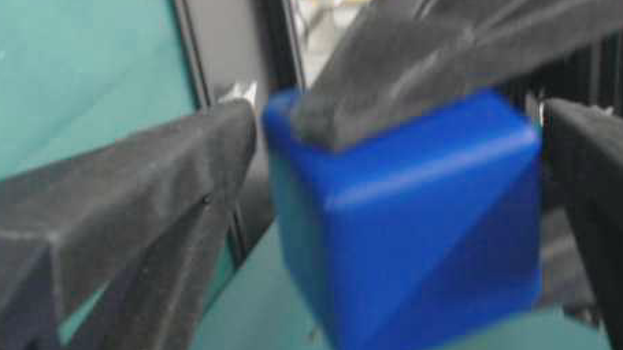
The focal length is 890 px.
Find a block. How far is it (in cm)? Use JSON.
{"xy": [408, 224], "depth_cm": 14.3}
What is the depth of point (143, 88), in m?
0.56
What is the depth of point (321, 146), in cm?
14.7
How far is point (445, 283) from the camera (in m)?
0.15
